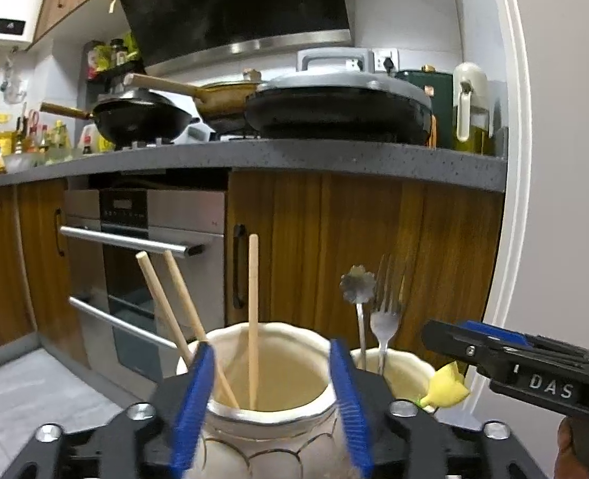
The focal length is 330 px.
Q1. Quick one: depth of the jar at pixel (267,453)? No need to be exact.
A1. 0.12 metres

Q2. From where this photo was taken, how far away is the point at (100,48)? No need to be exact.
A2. 1.18 metres

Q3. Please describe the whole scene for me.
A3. A gripper with blue pads is positioned around a cream ceramic pot with light wooden sticks in it, and metal utensils stand in another cream container beside it. Behind them is a kitchen with wooden cabinets, a stainless steel oven and a grey countertop holding pans and bottles.

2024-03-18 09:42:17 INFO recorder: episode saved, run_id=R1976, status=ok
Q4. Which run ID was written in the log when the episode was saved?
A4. The log gives the run ID as R1976.

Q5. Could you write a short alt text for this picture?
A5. A black and blue gripper reaches toward a cream ceramic pot holding wooden sticks in a kitchen.

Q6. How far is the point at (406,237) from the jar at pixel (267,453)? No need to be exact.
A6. 0.39 metres

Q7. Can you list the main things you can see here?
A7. Ceramic pots, wooden sticks, forks or spoons, pans, oven, cabinets, gripper

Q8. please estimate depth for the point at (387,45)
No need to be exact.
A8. 0.89 metres

